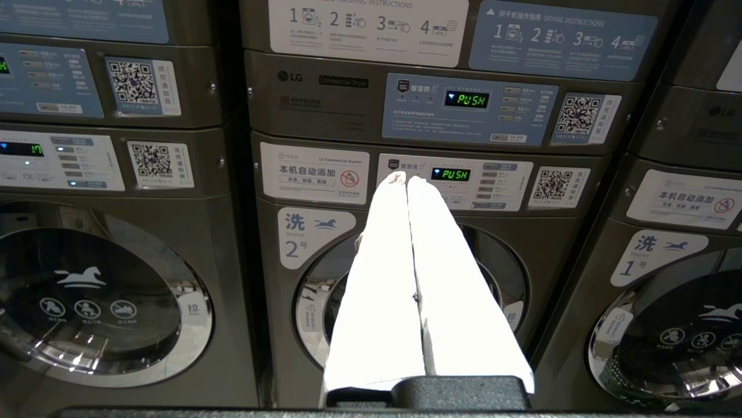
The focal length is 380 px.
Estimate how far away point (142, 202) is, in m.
0.686
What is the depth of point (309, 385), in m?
0.976
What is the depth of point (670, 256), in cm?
75.2
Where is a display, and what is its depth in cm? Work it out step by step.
Location: (462, 99)
Endpoints: (446, 98), (488, 101)
Apparent span = sqrt((488 - 446)**2 + (101 - 98)**2) = 42 px
True span ~ 6.8 cm
Depth = focal length * true span / apparent span = 380 * 6.8 / 42 = 61.5 cm
